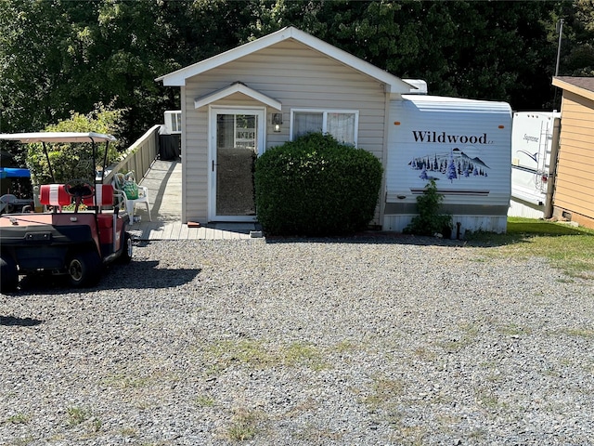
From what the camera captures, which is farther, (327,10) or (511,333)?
(327,10)

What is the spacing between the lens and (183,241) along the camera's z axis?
1105 centimetres

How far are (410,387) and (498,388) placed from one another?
0.71 m

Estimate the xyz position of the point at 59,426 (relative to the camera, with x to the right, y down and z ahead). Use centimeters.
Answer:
(-164, 141, 473)

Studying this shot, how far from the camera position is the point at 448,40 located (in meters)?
24.1

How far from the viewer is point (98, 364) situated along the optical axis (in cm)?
581

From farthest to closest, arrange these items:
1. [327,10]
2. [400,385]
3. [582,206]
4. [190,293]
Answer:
[327,10], [582,206], [190,293], [400,385]

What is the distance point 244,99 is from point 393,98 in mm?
2729

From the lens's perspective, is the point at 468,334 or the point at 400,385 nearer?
the point at 400,385

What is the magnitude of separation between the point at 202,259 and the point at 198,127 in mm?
3054

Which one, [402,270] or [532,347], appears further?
[402,270]

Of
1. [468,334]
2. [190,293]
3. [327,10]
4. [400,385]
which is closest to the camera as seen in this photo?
[400,385]

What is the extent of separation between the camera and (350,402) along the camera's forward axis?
204 inches

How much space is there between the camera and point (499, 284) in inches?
345

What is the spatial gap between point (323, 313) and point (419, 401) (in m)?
2.28

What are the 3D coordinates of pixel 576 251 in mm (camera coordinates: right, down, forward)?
(4578, 463, 11211)

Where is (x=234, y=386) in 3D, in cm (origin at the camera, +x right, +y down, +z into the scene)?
(-50, 129, 544)

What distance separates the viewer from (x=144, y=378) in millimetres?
5535

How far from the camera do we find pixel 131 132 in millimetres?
26719

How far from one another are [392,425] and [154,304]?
3551 millimetres

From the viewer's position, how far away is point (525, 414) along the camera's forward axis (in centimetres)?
504

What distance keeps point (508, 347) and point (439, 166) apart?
21.3ft

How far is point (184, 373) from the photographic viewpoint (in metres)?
5.67
